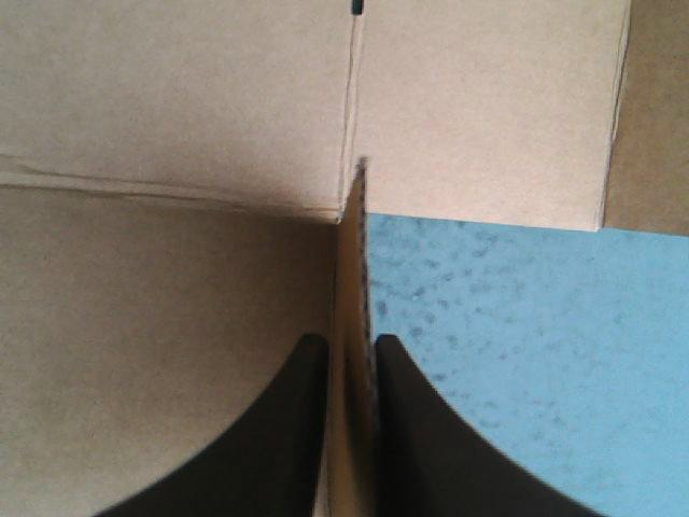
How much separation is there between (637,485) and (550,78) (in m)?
0.179

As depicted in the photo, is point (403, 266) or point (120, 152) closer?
point (120, 152)

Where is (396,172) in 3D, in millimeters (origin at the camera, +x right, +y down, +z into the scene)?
(18, -21, 181)

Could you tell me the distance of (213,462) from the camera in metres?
0.071

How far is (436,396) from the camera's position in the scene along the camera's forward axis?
0.092 meters

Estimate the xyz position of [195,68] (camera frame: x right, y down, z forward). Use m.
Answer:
(-0.043, -0.048, 0.157)

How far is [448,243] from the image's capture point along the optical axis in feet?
0.627

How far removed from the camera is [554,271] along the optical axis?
0.208 m

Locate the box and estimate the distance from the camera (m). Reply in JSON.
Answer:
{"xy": [162, 96], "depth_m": 0.155}

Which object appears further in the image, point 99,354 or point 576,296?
point 576,296

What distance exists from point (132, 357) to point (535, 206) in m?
0.148

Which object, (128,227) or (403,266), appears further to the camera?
(403,266)

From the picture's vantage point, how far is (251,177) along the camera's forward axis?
0.165 meters

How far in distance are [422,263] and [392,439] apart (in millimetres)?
108

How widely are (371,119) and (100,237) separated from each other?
91 mm

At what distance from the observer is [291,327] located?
0.569ft

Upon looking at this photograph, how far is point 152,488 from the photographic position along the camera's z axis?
6.4 centimetres

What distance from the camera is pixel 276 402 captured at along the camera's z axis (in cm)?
8.9
